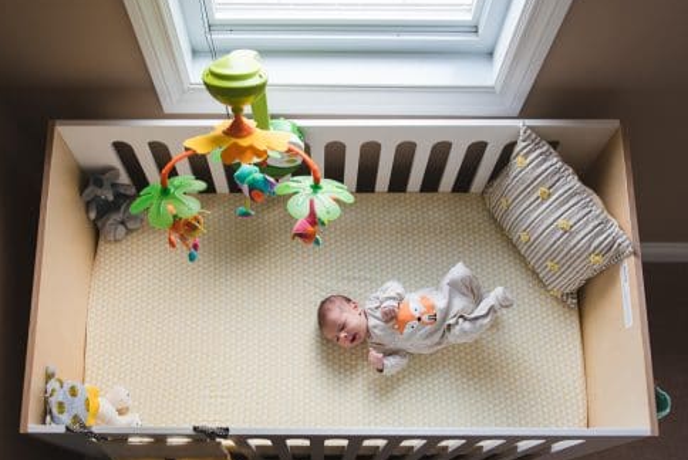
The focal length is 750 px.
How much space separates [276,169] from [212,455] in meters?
0.58

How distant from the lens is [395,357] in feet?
5.48

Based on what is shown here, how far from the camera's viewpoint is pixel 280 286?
5.73 ft

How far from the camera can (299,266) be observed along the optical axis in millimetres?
1766

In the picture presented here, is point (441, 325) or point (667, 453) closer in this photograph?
point (441, 325)

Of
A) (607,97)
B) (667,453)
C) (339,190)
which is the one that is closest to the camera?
(339,190)

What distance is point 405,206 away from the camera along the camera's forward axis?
1.82m

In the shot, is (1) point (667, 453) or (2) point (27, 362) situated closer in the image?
(2) point (27, 362)

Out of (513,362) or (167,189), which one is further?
(513,362)

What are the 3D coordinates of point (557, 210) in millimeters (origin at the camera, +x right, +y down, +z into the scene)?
(472, -42, 1646)

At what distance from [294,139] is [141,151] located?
45 centimetres

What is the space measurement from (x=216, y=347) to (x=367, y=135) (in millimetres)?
584

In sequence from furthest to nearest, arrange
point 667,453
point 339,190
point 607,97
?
point 667,453 → point 607,97 → point 339,190

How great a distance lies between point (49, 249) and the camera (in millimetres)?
1515

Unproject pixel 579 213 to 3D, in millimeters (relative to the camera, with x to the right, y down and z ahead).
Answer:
(509, -35, 1612)

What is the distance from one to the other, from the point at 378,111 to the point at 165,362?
73 cm

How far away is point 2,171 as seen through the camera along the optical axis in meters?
1.61

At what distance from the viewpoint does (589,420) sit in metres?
1.67

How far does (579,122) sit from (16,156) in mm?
1237

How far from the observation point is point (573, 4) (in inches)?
54.0

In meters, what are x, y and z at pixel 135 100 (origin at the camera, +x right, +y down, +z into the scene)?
(-0.45, -0.28, 1.61)

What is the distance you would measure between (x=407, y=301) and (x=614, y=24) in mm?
715

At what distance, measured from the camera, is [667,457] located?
1.96 metres
